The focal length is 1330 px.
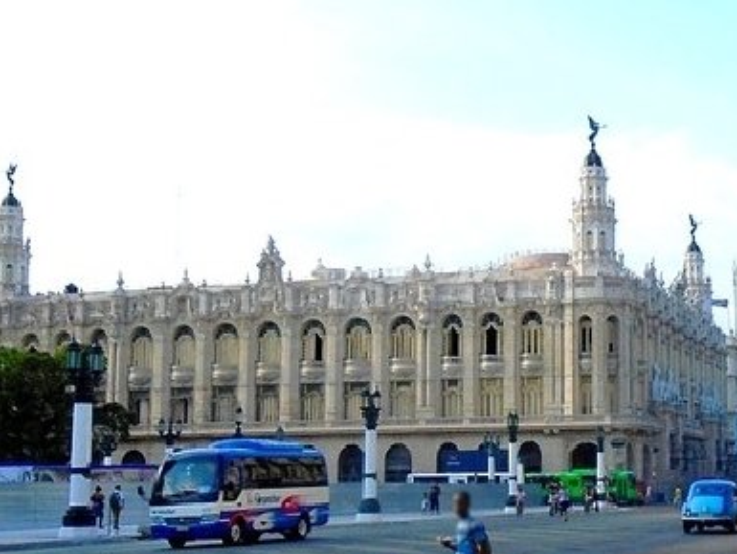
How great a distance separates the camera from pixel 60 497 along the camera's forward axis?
171 feet

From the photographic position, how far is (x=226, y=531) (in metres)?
34.8

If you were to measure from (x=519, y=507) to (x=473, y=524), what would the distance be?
179 ft

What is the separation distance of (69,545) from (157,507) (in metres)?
3.44

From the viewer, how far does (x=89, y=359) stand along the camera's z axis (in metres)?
40.6

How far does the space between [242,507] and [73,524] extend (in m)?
7.28

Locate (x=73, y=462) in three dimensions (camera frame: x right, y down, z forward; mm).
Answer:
(-8911, 5644, 41170)

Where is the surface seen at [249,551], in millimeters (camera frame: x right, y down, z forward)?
(-2760, 6400, 31359)

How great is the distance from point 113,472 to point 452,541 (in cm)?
5479

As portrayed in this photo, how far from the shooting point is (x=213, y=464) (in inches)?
1389

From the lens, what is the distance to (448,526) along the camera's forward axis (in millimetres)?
47037

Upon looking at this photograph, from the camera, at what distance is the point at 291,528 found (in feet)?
124

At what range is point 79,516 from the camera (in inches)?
1588

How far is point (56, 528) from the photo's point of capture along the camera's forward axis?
46.6 metres

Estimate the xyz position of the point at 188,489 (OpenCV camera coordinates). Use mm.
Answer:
(-4640, 5508, 34901)

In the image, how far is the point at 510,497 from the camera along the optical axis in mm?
68996
